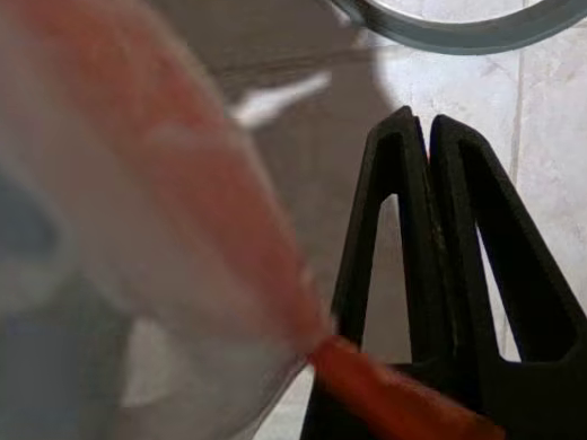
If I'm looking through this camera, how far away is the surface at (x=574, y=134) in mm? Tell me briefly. Depth: 471 mm.
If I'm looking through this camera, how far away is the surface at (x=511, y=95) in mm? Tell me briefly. Depth: 447 mm.
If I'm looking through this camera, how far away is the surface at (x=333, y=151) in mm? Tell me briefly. Depth: 443 mm.
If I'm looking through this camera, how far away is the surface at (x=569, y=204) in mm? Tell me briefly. Depth: 500 mm.
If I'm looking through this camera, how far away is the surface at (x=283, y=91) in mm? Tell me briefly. Depth: 418 mm.
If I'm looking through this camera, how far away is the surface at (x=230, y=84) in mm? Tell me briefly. Depth: 410 mm.
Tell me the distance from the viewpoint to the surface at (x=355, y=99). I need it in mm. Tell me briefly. It's about 428 mm away.
